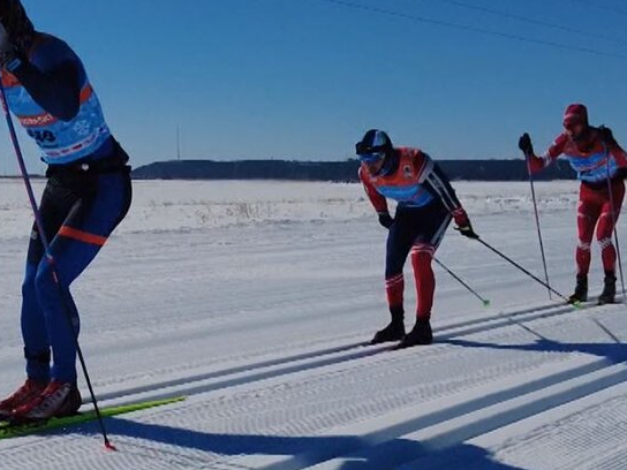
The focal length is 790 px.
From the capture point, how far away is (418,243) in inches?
230

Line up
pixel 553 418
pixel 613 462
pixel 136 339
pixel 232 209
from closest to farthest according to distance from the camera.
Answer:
pixel 613 462, pixel 553 418, pixel 136 339, pixel 232 209

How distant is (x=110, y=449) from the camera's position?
3320mm

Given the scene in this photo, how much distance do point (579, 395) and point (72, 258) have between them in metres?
2.51

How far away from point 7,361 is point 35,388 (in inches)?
63.1

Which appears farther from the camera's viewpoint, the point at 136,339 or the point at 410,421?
the point at 136,339

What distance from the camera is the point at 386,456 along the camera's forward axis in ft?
10.1

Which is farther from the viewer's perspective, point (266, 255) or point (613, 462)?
point (266, 255)

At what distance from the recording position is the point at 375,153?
5.65m

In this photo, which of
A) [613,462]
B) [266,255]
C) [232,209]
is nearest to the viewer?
[613,462]

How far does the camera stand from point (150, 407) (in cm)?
396

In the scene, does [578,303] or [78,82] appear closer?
[78,82]

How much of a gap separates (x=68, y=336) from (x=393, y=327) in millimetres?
2505

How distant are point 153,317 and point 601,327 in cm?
361

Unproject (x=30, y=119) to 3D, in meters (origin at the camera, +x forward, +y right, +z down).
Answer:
(3.70, -1.22, -0.51)

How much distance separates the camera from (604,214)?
25.1 ft

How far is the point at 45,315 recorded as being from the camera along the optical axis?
3.75m

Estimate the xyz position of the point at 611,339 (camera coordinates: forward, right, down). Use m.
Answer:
(5.26, 2.05, 0.72)

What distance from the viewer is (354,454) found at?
308cm

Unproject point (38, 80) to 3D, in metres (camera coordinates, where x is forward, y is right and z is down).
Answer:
(3.30, -1.06, -0.60)

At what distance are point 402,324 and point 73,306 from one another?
2.56 metres

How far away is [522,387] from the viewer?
391cm

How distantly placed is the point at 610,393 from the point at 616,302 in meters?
3.57
